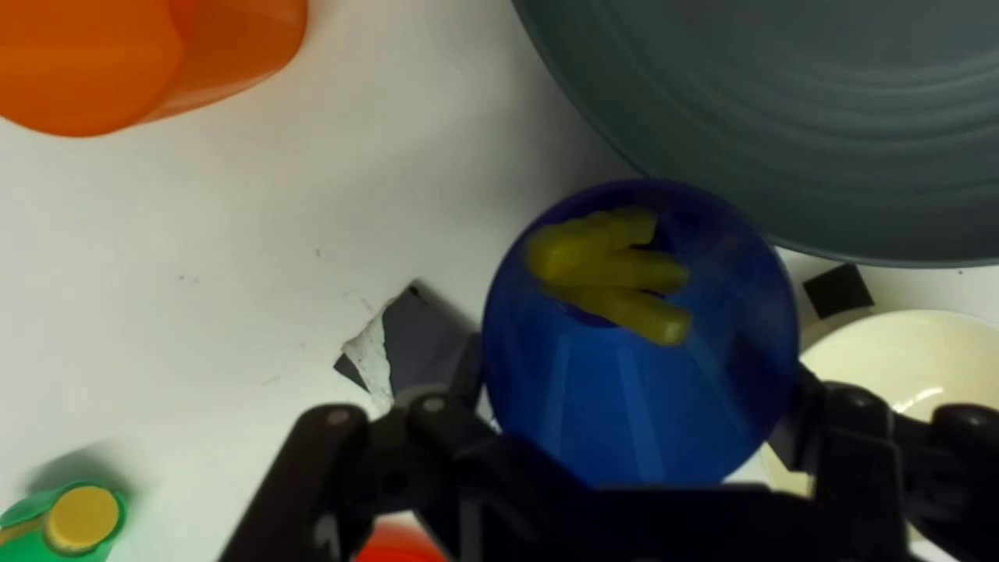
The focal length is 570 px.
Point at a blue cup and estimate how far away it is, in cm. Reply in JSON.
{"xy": [646, 412], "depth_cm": 15.4}
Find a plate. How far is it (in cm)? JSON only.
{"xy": [809, 108], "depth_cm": 17.9}
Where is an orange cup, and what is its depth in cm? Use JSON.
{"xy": [112, 63], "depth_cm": 17.4}
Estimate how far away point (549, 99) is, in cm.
19.3
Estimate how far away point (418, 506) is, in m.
0.117
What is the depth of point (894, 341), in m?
0.181
